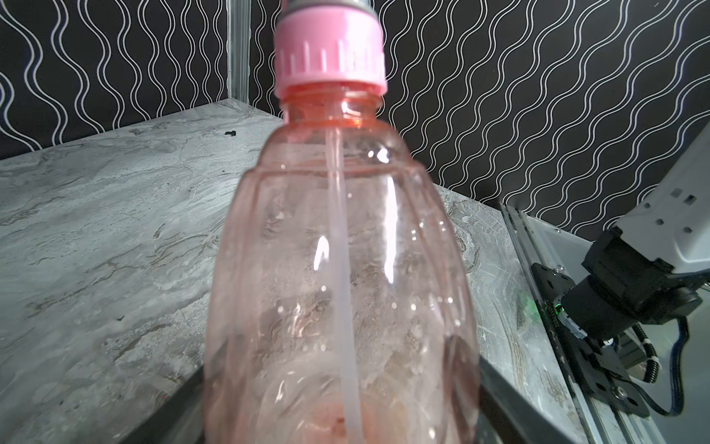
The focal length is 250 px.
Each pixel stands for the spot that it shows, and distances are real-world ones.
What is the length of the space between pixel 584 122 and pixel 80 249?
0.772m

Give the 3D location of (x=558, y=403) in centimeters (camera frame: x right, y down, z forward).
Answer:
(22.2, 19.3, 26.3)

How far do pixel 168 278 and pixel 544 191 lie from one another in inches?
27.57

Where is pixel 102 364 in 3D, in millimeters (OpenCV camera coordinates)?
(-180, 106, 181)

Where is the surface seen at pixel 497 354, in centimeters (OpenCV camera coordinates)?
(17.1, 15.6, 28.7)

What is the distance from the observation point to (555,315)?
354 millimetres

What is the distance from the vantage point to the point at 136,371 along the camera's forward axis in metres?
0.184

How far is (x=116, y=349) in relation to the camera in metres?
0.190

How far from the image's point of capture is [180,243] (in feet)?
0.897

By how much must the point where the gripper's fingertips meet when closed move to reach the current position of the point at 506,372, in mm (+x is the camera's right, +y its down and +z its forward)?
(173, 117, 178)

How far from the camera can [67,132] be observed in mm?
356

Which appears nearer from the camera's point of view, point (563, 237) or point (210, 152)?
point (210, 152)

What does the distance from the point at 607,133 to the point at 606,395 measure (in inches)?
17.14

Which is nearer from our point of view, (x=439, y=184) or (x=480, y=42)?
(x=480, y=42)

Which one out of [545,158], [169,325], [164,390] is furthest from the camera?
[545,158]

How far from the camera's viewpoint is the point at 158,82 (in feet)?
1.508

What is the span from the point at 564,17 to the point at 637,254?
374mm

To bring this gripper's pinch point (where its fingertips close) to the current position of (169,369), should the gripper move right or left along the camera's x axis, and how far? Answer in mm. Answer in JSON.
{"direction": "left", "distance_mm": 139}

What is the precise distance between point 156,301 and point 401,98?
21.40 inches

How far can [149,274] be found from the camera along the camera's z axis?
239 mm

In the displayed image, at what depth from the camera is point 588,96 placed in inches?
17.90

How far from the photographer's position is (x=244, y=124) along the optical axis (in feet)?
1.723

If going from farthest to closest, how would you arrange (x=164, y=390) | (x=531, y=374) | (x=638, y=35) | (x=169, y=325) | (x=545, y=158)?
(x=545, y=158), (x=638, y=35), (x=531, y=374), (x=169, y=325), (x=164, y=390)

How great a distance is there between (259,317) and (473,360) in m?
0.069

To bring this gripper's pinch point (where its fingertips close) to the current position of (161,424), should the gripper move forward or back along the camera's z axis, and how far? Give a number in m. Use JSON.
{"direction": "back", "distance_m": 0.038}

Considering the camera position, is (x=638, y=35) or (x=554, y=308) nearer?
(x=554, y=308)

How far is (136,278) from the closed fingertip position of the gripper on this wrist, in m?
0.243
